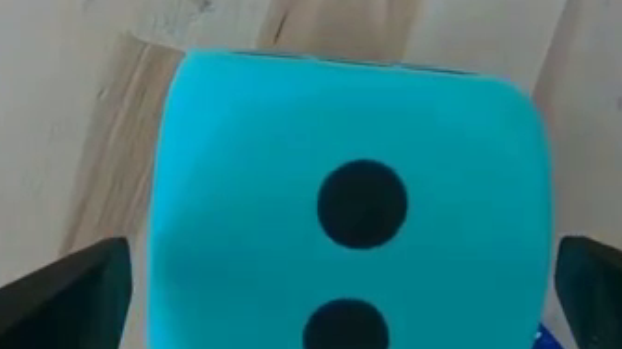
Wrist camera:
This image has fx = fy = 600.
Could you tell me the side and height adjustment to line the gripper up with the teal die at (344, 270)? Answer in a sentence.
Aligning the claw with the teal die at (344, 270) in the gripper's frame takes 0.001m to the left and 0.004m down.
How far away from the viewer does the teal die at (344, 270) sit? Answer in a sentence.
The distance between the lens and the teal die at (344, 270) is 0.113m.
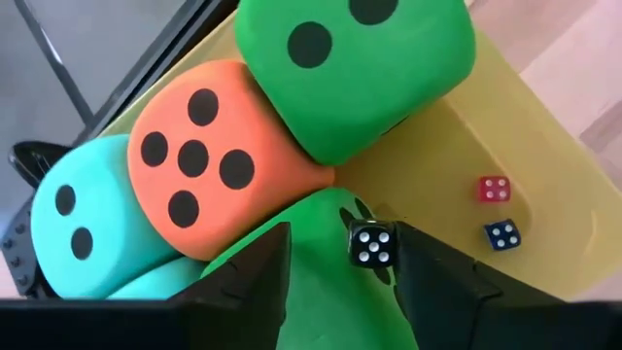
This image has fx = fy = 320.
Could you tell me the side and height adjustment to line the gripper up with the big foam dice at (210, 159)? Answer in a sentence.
Aligning the claw with the big foam dice at (210, 159) in the gripper's frame takes 0.055m to the left and 0.016m up.
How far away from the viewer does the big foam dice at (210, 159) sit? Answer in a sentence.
The distance between the lens and the big foam dice at (210, 159) is 0.135m.
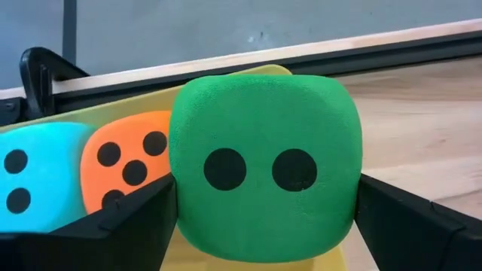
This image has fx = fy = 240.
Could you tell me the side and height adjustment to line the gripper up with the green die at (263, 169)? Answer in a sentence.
Aligning the claw with the green die at (263, 169) in the gripper's frame takes 0.002m to the left and 0.012m up.
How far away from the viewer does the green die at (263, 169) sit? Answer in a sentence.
The distance between the lens and the green die at (263, 169) is 0.094m.
